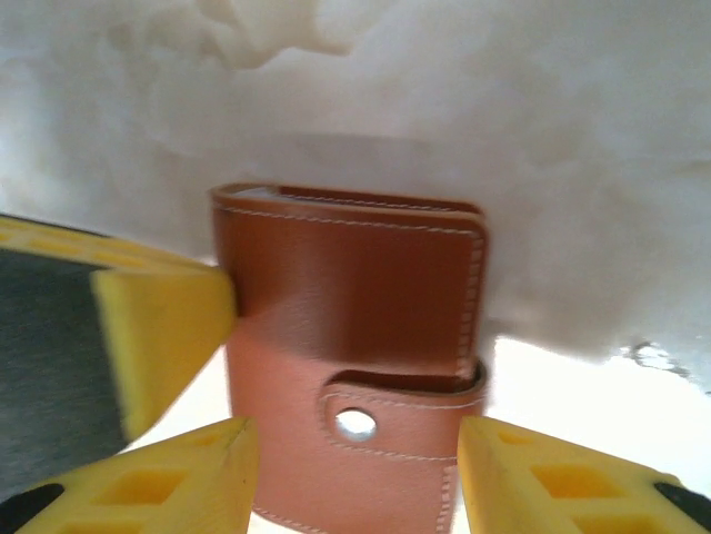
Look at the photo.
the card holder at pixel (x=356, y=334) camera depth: 10.4 cm
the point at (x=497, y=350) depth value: 11.7 cm
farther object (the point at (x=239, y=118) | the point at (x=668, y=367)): the point at (x=239, y=118)
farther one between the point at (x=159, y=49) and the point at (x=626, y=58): the point at (x=159, y=49)
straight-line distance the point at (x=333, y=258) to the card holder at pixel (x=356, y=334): 1.9 cm
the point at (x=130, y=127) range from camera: 14.1 cm
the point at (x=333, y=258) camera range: 9.9 cm
